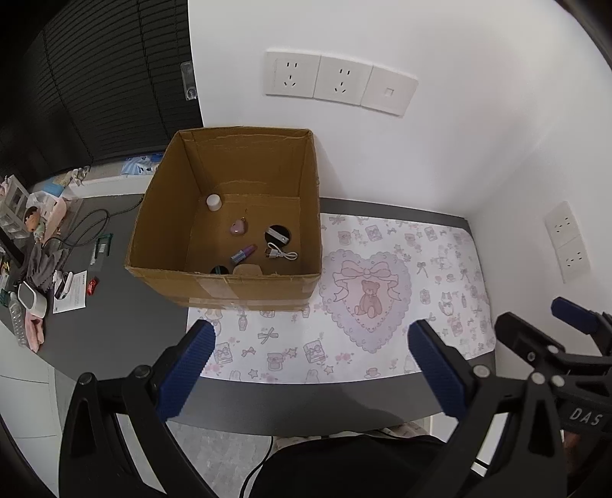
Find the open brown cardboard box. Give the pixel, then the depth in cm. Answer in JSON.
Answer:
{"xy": [244, 285], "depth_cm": 31.1}

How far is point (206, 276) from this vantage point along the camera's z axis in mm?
275

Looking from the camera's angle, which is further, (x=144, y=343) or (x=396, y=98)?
(x=144, y=343)

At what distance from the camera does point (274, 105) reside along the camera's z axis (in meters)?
0.366

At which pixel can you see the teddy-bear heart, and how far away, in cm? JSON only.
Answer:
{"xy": [367, 298], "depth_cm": 52.0}

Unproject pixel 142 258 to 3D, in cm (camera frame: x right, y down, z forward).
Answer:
(-26.2, 0.6, 29.8)

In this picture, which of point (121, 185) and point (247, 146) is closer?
point (247, 146)

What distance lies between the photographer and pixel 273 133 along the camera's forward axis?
0.414 meters

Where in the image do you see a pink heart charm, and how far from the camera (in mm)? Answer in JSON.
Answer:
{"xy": [238, 227], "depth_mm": 512}

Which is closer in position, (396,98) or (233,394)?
(396,98)

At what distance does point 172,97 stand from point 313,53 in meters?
0.302

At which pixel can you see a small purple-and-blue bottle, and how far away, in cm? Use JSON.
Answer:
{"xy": [242, 253], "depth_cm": 49.3}

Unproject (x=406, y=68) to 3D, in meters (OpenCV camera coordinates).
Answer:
(0.160, -0.314, 0.284)

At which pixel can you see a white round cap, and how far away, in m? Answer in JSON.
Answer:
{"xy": [214, 201], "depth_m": 0.524}

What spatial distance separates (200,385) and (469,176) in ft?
2.709

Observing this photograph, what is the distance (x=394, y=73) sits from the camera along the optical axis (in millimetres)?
293

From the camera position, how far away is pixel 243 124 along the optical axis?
398 mm

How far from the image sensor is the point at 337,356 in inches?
18.07

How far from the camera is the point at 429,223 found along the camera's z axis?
0.644 meters

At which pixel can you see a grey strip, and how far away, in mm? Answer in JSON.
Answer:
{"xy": [277, 234], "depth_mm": 522}

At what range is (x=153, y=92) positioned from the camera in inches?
12.69

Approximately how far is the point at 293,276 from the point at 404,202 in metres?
0.492

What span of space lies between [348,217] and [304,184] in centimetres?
17.3
